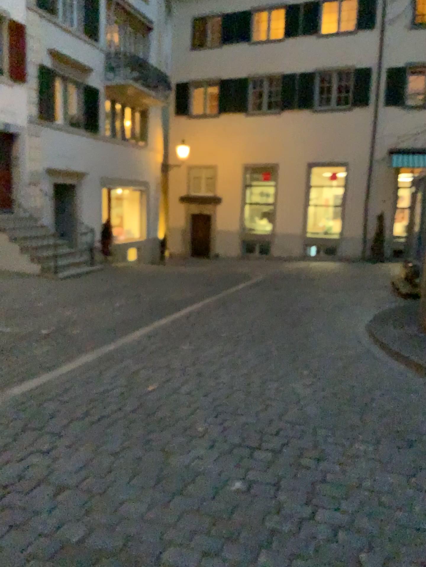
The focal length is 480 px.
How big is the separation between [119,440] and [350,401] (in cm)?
182

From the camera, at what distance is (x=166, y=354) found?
4.83 meters

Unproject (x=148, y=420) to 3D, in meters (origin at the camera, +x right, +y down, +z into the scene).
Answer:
(-0.43, 0.97, 3.22)

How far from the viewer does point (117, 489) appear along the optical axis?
2.40 meters

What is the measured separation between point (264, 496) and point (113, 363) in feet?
7.90

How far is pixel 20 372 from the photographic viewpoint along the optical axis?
4.09m

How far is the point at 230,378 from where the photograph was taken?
414 cm

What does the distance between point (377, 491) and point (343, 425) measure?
31.6 inches

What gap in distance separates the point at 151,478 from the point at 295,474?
779 millimetres

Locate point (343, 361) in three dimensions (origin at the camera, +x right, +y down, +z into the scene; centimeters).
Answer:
(131, 83, 475)

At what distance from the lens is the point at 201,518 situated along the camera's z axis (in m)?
2.18

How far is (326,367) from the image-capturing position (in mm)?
4527

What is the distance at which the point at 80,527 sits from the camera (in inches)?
82.7

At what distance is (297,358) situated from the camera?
4773 mm

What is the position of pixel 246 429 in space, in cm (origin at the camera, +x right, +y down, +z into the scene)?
(22, 100, 314)

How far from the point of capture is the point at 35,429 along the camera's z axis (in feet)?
9.93

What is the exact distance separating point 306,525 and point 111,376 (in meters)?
2.32
